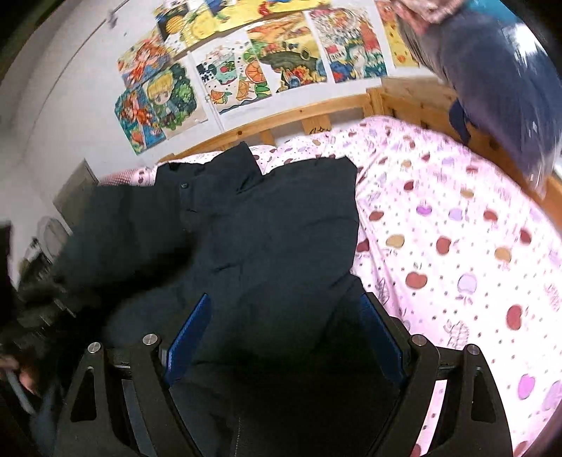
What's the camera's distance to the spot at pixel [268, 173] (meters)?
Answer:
0.330
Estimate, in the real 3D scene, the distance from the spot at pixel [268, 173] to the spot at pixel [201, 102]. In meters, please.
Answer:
0.787
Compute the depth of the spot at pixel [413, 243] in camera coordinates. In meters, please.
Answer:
0.168
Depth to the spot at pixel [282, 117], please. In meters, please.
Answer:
0.839
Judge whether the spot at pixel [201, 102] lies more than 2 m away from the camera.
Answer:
nope
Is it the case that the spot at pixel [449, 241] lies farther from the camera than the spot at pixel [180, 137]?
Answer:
nope
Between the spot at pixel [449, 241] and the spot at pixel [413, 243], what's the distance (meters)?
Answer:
0.034
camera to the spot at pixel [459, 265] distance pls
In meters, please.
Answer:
0.125
